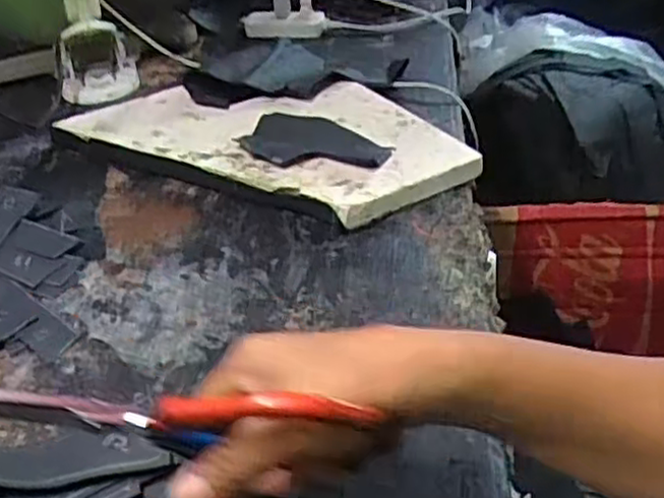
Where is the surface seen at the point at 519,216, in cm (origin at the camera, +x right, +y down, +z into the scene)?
(18.1, -3.1, 72.3)

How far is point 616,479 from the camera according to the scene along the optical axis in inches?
12.78

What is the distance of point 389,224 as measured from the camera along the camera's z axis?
56.1 centimetres

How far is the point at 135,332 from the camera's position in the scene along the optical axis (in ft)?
1.55

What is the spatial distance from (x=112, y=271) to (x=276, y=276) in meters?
0.12

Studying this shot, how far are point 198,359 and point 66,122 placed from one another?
347 millimetres

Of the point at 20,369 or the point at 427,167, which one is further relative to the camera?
the point at 427,167

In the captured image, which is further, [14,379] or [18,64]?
[18,64]

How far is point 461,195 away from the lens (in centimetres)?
58.6

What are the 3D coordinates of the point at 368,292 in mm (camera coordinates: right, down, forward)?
(24, 29, 491)

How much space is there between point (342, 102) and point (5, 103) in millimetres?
418

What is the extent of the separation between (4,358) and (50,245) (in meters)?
0.11

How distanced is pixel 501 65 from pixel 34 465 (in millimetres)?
1205

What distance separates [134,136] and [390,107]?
23.5 cm

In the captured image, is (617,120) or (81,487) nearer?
(81,487)

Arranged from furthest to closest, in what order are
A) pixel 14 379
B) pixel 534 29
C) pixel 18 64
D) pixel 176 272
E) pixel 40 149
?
pixel 534 29 → pixel 18 64 → pixel 40 149 → pixel 176 272 → pixel 14 379

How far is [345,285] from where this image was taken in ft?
1.65

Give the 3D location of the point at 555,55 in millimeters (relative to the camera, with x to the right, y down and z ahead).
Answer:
(388, -336, 1301)

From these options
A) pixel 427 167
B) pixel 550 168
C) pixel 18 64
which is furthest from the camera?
pixel 550 168

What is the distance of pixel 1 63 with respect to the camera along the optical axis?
0.81 meters

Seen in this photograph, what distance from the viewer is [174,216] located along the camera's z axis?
58.6cm

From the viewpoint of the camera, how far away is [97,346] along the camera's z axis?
1.533 feet

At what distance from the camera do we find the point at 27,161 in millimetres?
683
